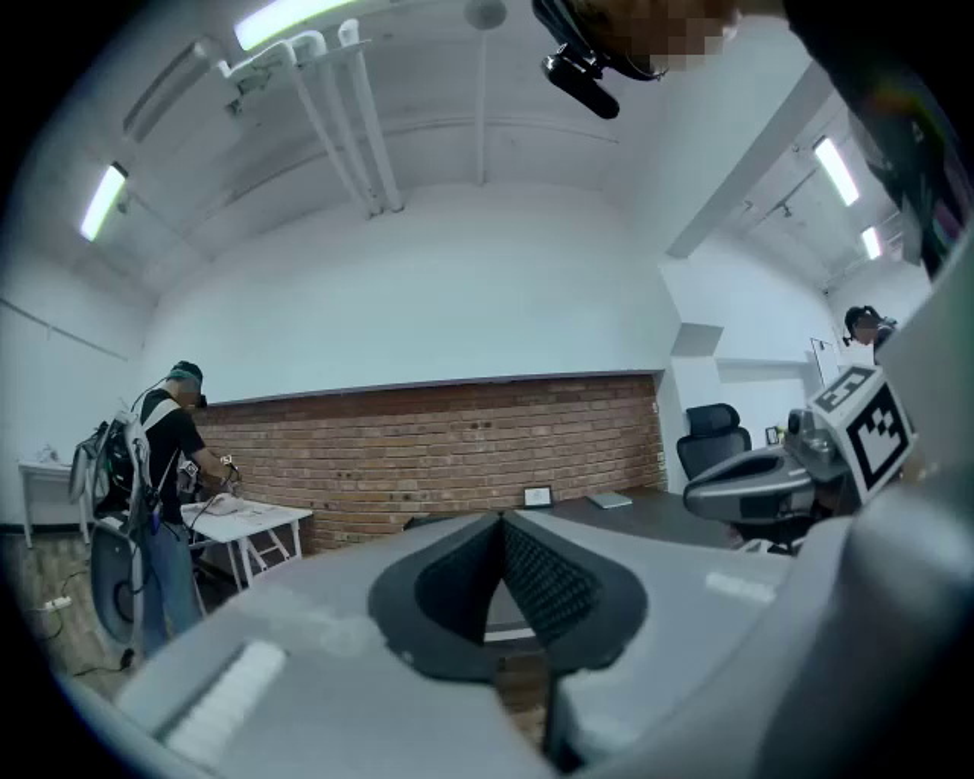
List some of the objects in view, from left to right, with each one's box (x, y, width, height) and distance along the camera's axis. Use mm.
1. small framed sign: [524, 487, 28, 21], 1059 mm
2. silver laptop: [587, 493, 46, 15], 967 mm

